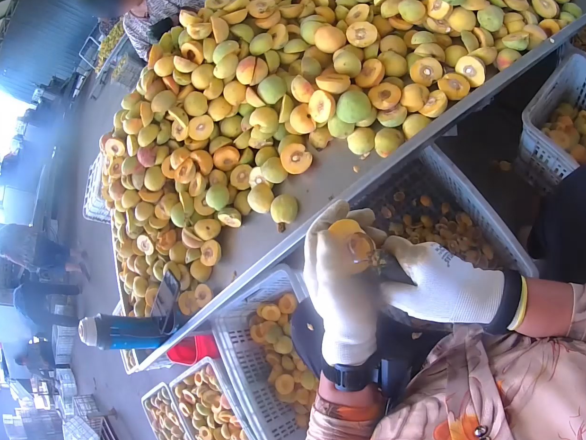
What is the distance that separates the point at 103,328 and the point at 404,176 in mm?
993

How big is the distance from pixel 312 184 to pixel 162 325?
54.5cm

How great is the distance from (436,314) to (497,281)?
0.072 meters

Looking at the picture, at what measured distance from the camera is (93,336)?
590 millimetres

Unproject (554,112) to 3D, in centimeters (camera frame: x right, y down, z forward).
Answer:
(79.8, -36.5, 59.2)

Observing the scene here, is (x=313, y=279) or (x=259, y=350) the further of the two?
(x=259, y=350)

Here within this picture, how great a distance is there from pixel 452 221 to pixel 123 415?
2.729m

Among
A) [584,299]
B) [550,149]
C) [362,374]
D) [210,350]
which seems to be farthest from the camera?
[210,350]

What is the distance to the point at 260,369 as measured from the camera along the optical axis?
0.890 m

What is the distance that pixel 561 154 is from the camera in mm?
426

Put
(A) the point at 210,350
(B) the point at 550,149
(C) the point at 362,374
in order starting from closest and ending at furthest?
(C) the point at 362,374 → (B) the point at 550,149 → (A) the point at 210,350

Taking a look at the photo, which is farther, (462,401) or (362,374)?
(362,374)

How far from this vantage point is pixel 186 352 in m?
1.073

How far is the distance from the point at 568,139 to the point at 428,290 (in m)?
0.666

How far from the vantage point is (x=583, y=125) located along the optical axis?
495mm

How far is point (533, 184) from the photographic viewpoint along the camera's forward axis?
0.640 metres

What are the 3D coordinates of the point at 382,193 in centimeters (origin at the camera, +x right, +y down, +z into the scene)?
(28.6, -8.7, 90.7)

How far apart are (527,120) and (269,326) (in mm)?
911

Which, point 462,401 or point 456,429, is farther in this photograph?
point 462,401

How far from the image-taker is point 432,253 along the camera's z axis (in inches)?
10.39

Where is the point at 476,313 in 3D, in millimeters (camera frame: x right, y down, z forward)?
(177, 91, 233)

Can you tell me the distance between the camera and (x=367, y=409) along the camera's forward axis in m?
0.285

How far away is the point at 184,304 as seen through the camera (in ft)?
2.357
